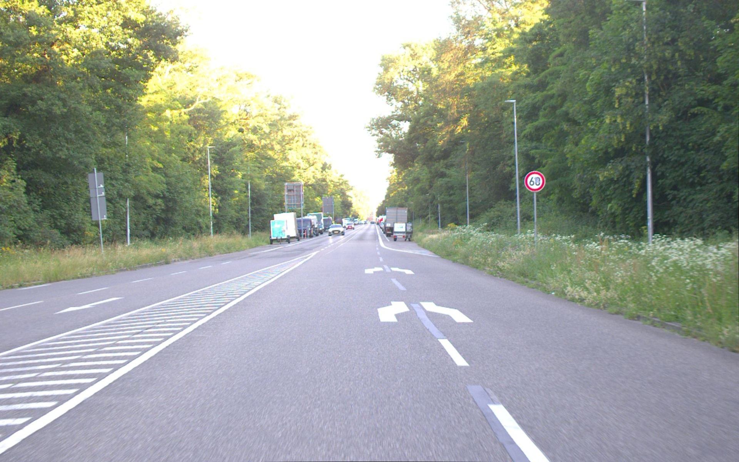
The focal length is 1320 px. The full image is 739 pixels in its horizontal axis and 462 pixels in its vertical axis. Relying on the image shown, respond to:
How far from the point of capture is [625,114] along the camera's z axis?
4129 centimetres

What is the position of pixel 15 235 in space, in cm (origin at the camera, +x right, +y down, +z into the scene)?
(-1455, 37, 5463)

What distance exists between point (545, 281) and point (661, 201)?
1135cm

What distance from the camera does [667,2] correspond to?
4378 centimetres

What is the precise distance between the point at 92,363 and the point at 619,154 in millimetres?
33808

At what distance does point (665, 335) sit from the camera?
18666mm

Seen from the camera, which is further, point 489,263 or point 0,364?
point 489,263

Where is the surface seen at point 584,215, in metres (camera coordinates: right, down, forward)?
(10.42, -0.53, 63.17)

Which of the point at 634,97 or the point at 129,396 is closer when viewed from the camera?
the point at 129,396

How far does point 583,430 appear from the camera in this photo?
10.2 metres

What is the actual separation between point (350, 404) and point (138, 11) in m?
51.0

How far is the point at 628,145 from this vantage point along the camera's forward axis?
43111 millimetres

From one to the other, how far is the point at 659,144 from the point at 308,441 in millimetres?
34586

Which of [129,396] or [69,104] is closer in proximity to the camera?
[129,396]

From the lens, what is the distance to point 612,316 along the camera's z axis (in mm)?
22659

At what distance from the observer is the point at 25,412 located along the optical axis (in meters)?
11.0

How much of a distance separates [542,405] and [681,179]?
1245 inches

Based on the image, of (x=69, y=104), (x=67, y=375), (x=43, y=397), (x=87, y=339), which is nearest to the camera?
(x=43, y=397)

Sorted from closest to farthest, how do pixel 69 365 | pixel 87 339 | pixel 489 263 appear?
pixel 69 365 → pixel 87 339 → pixel 489 263

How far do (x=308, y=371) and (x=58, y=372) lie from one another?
267cm

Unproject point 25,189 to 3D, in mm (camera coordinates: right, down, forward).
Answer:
(-15680, -1670, 60645)

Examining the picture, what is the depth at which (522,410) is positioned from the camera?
11.2 metres

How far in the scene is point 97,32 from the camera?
192ft
